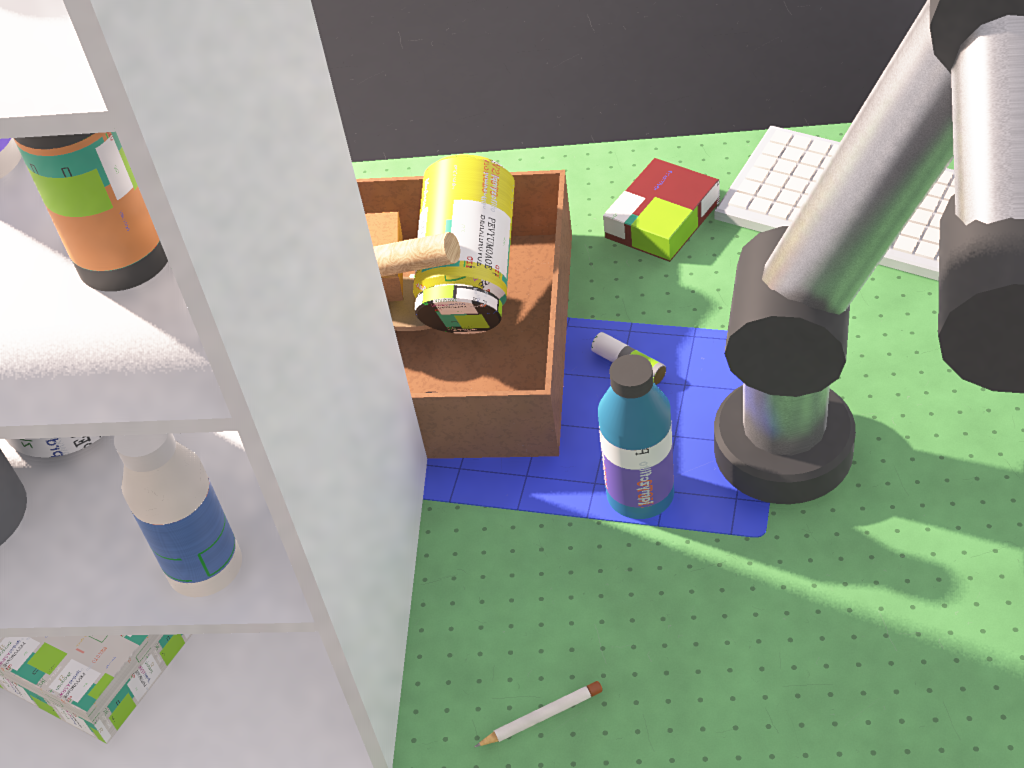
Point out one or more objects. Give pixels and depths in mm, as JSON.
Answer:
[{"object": "bottle", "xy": [636, 440], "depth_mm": 998}, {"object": "jar", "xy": [482, 238], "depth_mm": 1129}]

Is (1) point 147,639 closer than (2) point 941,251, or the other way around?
(2) point 941,251

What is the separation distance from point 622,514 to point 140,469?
0.428 m

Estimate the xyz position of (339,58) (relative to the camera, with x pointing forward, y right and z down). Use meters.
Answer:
(2.863, -0.350, -0.660)

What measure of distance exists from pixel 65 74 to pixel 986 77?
456 millimetres

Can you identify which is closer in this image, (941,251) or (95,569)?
(941,251)

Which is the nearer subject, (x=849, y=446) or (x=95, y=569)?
(x=95, y=569)

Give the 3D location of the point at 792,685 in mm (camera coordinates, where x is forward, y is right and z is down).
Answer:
(964, 192, 206)

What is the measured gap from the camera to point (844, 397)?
1126 mm

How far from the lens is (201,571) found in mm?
814

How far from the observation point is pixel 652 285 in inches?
48.61

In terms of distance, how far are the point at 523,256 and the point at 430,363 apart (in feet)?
0.480

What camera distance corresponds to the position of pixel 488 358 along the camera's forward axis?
119.3 centimetres

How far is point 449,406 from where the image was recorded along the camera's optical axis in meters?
1.081

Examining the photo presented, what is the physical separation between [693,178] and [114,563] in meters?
0.656

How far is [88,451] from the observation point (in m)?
0.918

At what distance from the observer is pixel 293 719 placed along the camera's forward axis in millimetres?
977

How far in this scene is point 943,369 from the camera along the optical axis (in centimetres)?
113.4
